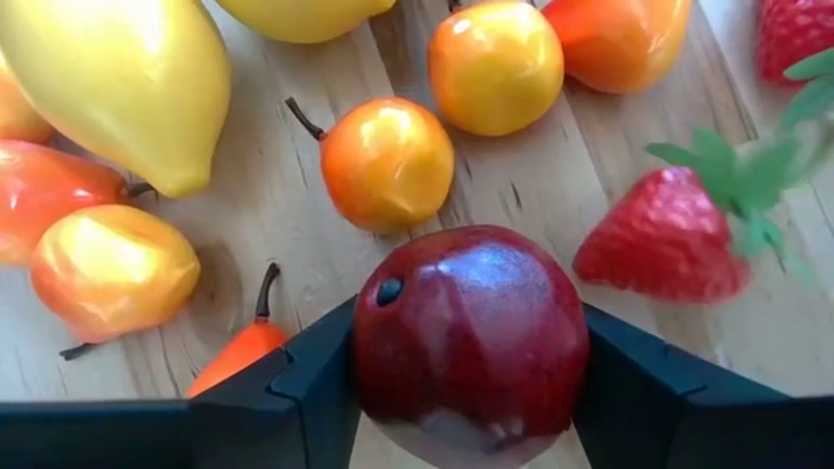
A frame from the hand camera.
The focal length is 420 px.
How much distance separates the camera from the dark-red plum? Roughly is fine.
Approximately 0.07 meters.

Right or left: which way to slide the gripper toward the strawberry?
Right!

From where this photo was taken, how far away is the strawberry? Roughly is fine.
It's about 0.09 meters away.

